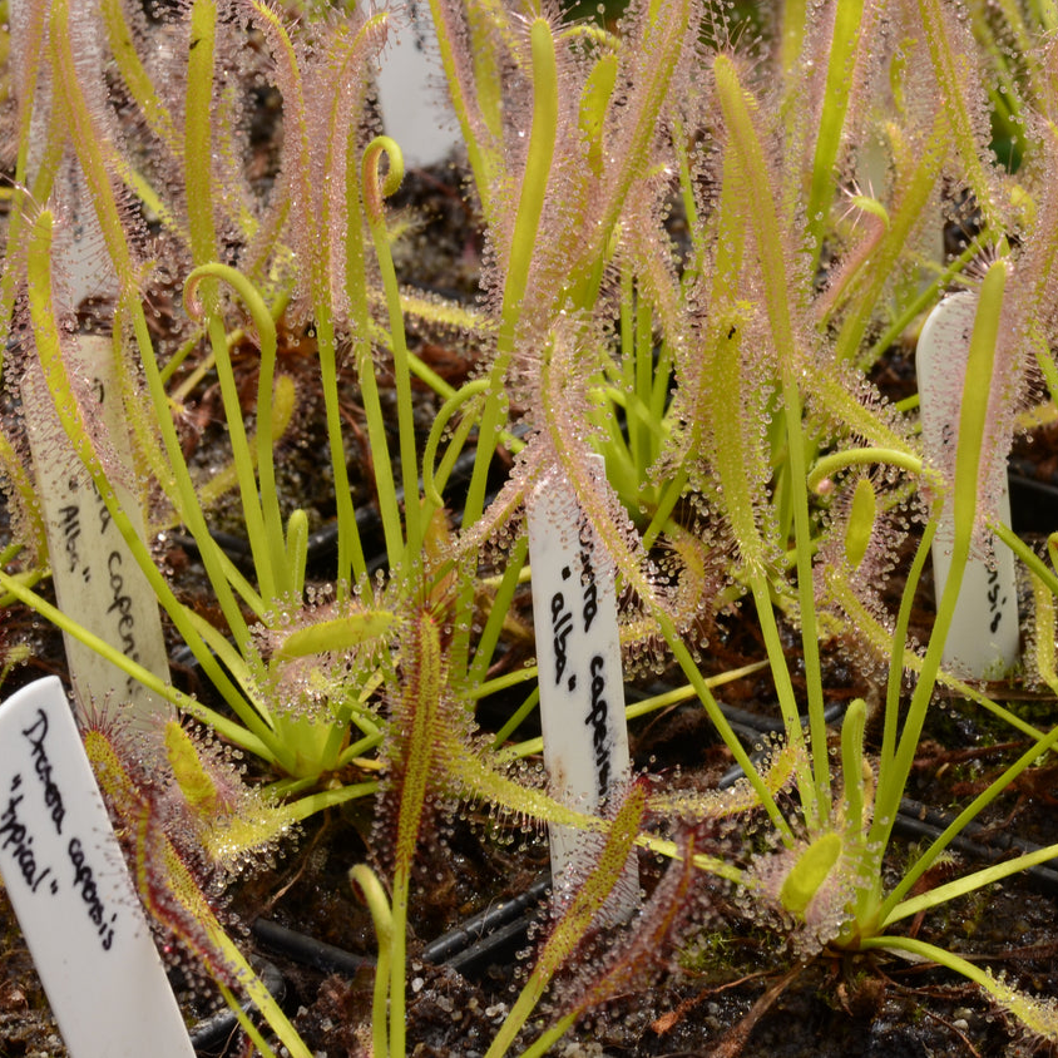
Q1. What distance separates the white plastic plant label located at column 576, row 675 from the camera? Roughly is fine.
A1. around 457 millimeters

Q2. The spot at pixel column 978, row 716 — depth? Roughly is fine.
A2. around 533 millimeters

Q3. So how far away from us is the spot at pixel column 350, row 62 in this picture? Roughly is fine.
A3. around 463 millimeters

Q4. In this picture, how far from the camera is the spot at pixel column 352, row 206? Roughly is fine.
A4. around 476 millimeters

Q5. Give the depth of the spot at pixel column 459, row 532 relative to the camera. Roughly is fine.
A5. around 498 millimeters

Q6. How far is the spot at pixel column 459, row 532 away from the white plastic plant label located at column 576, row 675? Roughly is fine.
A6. around 52 millimeters

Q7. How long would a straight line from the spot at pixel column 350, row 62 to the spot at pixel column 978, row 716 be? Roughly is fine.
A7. around 176 millimeters

